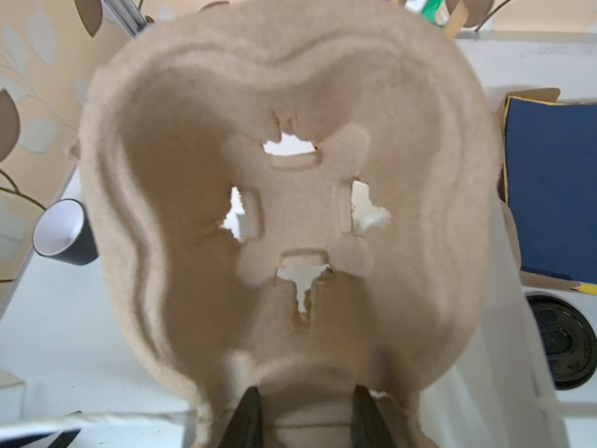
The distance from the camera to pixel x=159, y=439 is 14.5 inches.
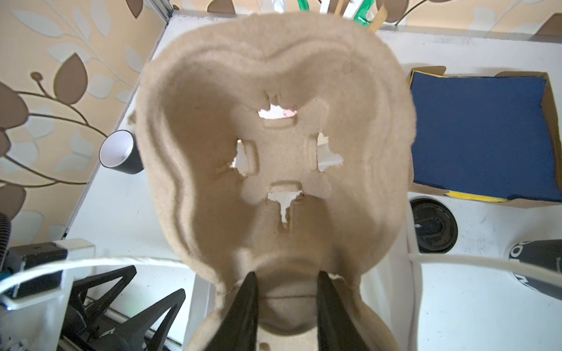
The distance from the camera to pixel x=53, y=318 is 6.7 inches.
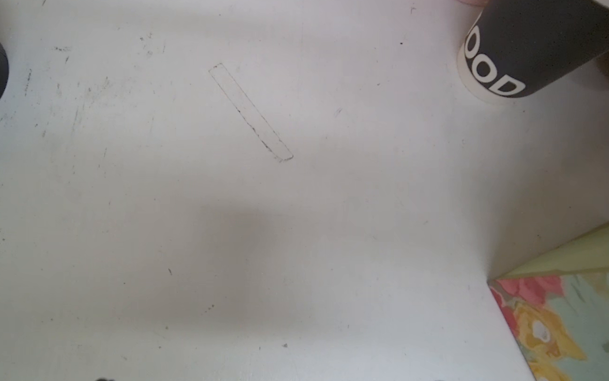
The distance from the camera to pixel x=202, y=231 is 8.3 inches.
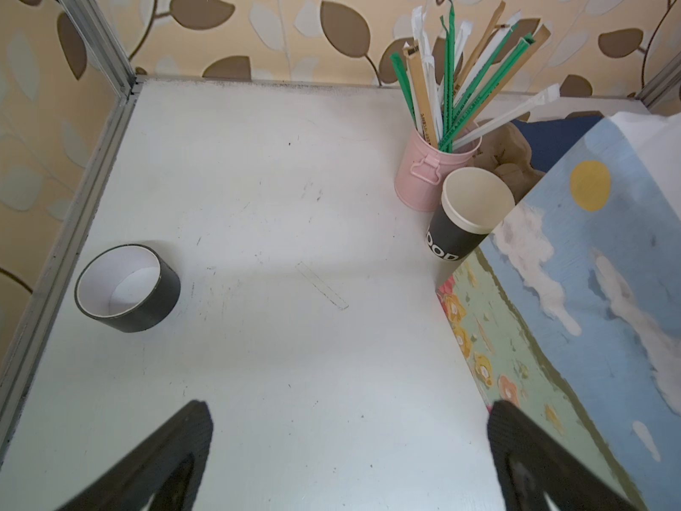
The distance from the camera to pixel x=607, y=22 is 21.6 inches.
